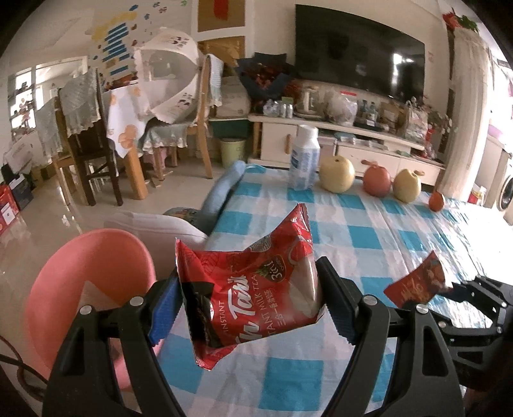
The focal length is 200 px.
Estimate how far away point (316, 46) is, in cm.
106.3
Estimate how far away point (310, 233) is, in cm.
10.8
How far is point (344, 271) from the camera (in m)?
0.235
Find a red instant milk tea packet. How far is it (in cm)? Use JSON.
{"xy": [253, 285], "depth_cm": 9.2}
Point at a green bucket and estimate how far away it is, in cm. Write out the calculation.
Location: (232, 151)
Opposite edges: (220, 153), (244, 153)
Size in pixels = 244 - 220 = 24 px
Actual size ≈ 19.0 cm
Depth = focal length * actual size / size in pixels = 200 * 19.0 / 24 = 158.3 cm
